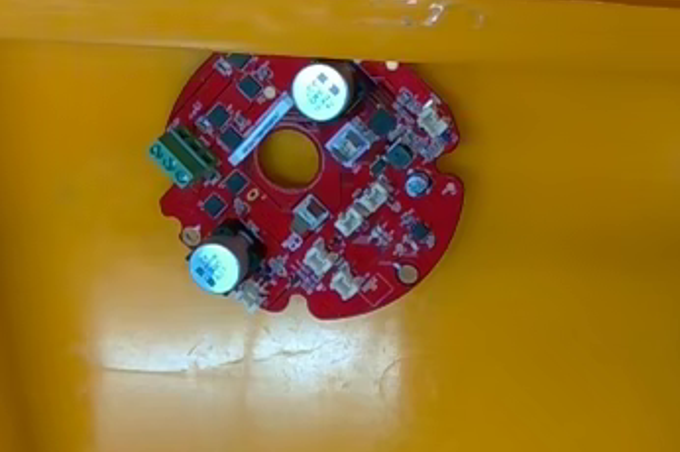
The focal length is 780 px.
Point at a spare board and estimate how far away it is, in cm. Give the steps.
Pixel: (307, 181)
Edge pixels: (172, 179), (462, 195)
Apparent size = √((462 − 172)² + (195 − 179)²) = 290 px
Real size ≈ 8.5 cm
Distance from the camera = focal length × real size ÷ apparent size = 780 × 8.5 ÷ 290 = 22.9 cm
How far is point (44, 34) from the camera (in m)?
0.158
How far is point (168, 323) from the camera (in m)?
0.266
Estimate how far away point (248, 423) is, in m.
0.285
